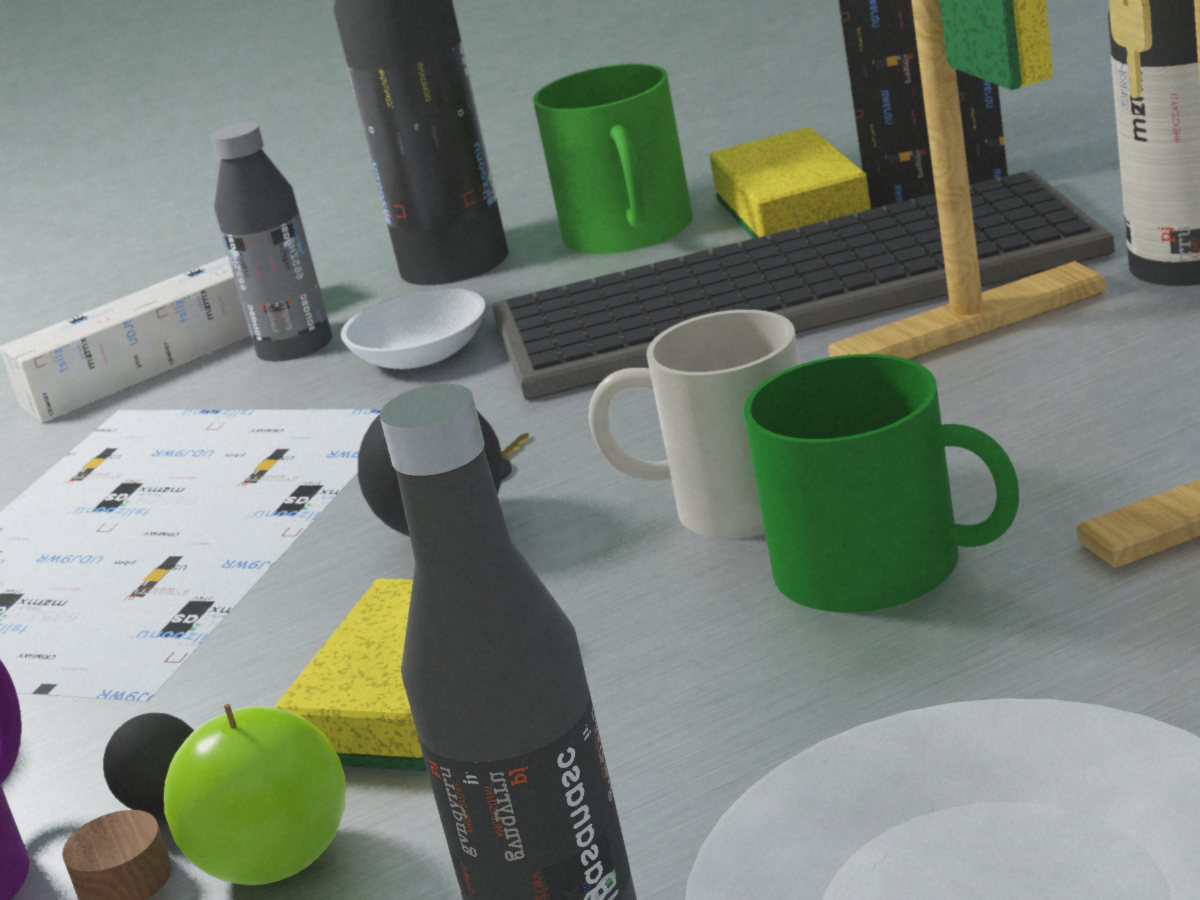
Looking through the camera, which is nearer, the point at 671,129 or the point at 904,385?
the point at 904,385

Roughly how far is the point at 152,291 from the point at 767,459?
580 millimetres

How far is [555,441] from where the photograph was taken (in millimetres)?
1154

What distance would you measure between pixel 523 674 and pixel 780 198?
0.707 m

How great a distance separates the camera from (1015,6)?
1029mm

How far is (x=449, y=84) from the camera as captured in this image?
134.9cm

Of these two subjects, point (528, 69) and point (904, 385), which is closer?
point (904, 385)

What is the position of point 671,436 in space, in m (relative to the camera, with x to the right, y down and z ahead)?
(0.035, -0.007, 1.014)

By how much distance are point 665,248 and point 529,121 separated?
0.346 meters

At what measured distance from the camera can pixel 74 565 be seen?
3.708ft

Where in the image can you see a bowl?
(415, 327)

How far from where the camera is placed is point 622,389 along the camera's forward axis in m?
1.030

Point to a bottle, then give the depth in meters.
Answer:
(496, 678), 0.674 meters

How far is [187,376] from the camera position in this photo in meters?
1.340

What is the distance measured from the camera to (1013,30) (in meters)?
1.032

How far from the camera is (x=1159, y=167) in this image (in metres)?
1.151

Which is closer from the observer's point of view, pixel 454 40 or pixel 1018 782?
pixel 1018 782

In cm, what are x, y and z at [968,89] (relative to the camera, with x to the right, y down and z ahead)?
(23.3, -22.8, 132.9)

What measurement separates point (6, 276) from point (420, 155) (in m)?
0.408
